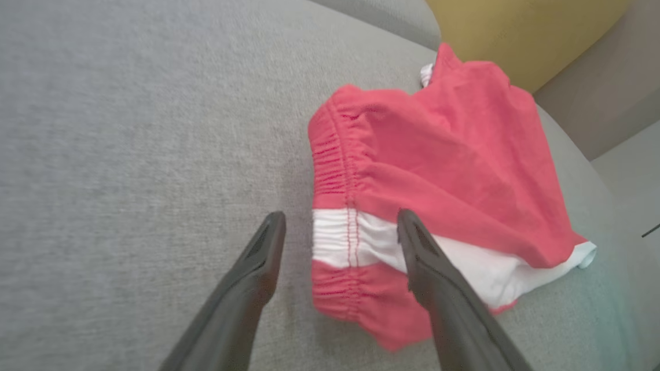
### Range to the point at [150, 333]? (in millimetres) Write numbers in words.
Ninety-five millimetres

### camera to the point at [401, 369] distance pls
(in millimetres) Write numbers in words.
One hundred twenty-eight millimetres

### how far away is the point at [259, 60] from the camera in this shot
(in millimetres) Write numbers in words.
One hundred ninety-three millimetres

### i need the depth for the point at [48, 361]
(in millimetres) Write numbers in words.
Eighty millimetres

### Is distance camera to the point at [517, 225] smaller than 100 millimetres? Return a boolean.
False

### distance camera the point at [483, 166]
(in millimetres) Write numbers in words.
One hundred sixty-four millimetres

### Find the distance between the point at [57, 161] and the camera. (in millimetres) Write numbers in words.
One hundred nine millimetres

